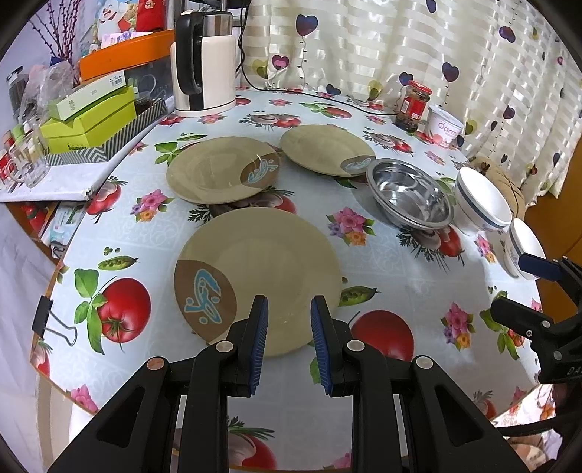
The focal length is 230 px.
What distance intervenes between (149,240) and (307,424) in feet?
0.766

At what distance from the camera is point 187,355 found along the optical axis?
0.153 meters

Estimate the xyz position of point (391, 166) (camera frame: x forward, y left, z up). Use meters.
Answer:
(0.290, -0.142, 0.100)

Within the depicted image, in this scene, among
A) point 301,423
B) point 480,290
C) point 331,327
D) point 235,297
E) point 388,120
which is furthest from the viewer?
point 388,120

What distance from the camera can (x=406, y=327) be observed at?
0.187 m

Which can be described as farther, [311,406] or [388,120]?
[388,120]

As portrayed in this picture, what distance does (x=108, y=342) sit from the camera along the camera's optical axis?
0.466 feet

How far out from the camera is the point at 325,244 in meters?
0.219

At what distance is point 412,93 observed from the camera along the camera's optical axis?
1.362 ft

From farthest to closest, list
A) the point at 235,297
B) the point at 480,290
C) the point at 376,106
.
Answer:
the point at 376,106, the point at 480,290, the point at 235,297

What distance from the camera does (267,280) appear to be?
20.1cm

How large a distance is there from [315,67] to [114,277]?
0.639 metres

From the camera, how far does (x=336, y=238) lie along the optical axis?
0.242 meters

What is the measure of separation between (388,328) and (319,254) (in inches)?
3.82

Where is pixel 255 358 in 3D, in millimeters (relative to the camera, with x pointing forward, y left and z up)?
(75, 13, -45)

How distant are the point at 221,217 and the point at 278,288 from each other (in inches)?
3.65

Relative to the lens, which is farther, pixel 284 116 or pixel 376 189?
pixel 284 116

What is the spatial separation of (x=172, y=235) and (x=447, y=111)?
31.27 inches

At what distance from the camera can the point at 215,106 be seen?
403mm

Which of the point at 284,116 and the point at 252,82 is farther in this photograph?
the point at 252,82

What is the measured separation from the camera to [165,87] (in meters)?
0.471

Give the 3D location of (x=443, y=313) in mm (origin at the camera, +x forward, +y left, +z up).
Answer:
(198, -167, -81)

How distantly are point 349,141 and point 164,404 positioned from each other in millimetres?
399
